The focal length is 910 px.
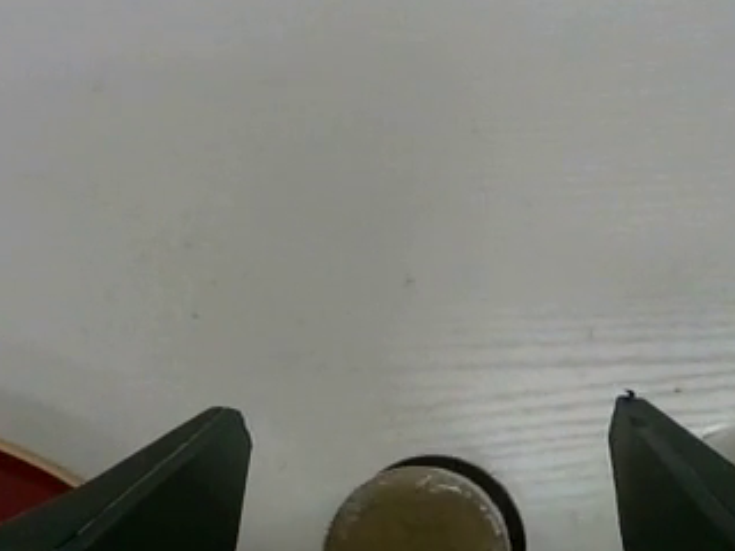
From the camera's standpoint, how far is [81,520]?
0.324 ft

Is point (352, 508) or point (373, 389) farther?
point (373, 389)

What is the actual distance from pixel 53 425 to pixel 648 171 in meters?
0.213

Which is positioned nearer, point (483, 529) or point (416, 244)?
point (483, 529)

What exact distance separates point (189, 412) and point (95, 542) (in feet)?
0.679

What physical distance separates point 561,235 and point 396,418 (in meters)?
0.081

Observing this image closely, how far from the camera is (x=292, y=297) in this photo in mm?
303

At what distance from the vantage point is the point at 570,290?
0.957 ft

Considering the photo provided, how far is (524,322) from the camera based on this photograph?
29.1 centimetres

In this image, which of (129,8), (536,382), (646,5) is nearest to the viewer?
(536,382)

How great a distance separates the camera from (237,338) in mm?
301

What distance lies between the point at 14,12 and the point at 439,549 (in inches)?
11.31

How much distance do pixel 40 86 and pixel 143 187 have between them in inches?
2.20

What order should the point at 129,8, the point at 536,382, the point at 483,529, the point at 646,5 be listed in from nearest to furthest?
the point at 483,529, the point at 536,382, the point at 646,5, the point at 129,8

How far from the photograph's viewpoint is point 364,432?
0.288 metres

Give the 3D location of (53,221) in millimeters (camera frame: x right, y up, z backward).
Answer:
(-106, 18, -320)

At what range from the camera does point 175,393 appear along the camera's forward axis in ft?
0.981

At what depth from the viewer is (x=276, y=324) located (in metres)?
0.301

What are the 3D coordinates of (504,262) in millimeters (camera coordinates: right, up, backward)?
(45, 4, -297)

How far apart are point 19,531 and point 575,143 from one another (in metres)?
0.245

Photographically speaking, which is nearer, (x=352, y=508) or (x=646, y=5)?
(x=352, y=508)

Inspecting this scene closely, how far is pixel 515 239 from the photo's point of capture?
0.298 meters

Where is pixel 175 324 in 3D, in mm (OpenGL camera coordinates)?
(-63, -17, -305)
